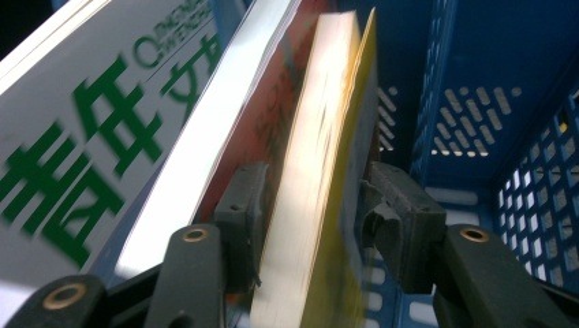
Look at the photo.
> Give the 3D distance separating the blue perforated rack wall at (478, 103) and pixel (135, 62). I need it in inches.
~9.1 inches
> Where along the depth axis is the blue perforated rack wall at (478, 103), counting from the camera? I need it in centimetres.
~22.1 centimetres
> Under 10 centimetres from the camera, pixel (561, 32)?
no
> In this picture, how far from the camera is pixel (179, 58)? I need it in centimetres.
~16.3 centimetres
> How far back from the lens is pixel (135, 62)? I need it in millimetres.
~143 millimetres
